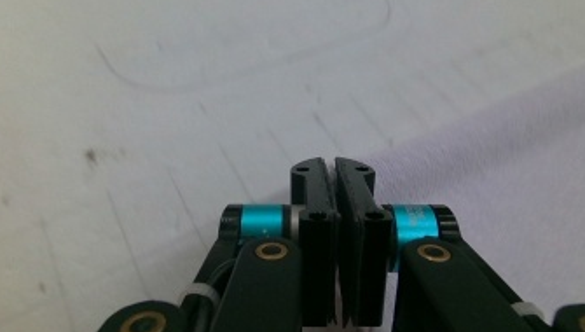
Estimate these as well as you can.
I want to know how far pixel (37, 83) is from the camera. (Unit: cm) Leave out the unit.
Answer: 14.1
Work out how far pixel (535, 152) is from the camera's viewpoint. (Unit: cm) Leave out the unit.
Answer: 15.6
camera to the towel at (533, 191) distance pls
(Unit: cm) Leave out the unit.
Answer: 14.5
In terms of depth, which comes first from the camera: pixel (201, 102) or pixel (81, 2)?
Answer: pixel (201, 102)
